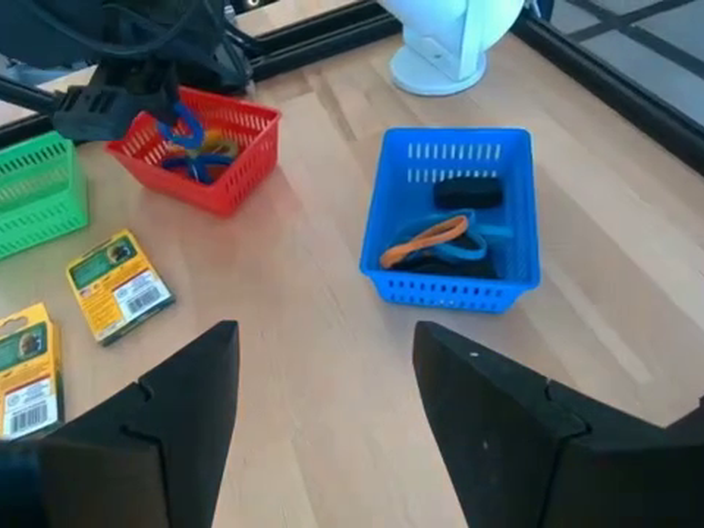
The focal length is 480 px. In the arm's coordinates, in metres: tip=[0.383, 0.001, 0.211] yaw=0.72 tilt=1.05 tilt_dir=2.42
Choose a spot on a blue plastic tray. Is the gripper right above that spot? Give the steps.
Blue plastic tray: pixel (429, 154)
Spot straight below the gripper: (389, 524)
Offset right in the picture ≈ 0.071 m
Offset up in the picture ≈ 0.275 m
Picture right, in the arm's axes = (cos(yaw), sin(yaw)) = (cos(0.72), sin(0.72)) = (0.752, 0.659)
Picture up, in the arm's axes = (-sin(yaw), cos(yaw)) = (-0.659, 0.752)
Move = offset right × picture right + offset up × picture up = 0.071 × (0.752, 0.659) + 0.275 × (-0.659, 0.752) = (-0.128, 0.254) m
New position = tip + move = (0.383, 0.001) + (-0.128, 0.254) = (0.255, 0.255) m
Length of the move = √((-0.128)² + 0.254²) = 0.284 m
Lined up (within 0.02 m)? 0.284 ≥ 0.02, so no
